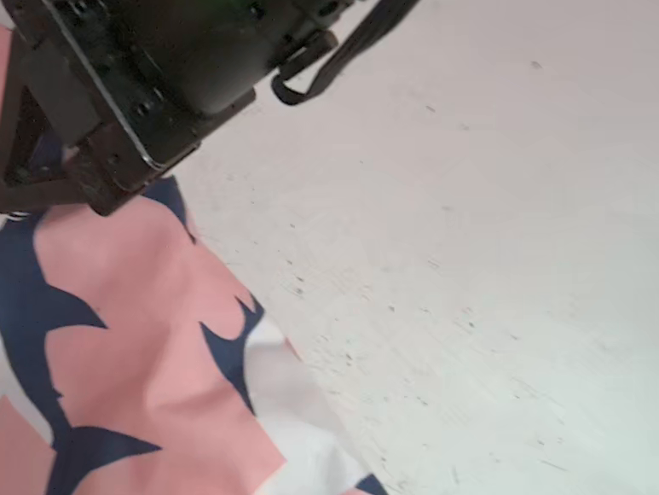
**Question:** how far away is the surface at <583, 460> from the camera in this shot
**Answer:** around 11.7 inches

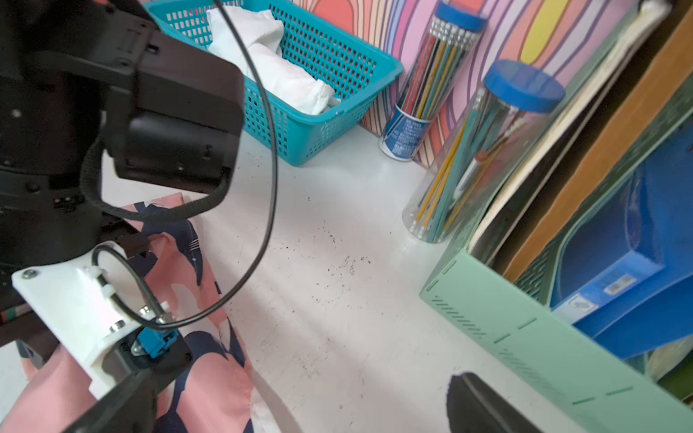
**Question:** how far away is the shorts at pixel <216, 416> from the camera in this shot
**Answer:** around 9.1 inches

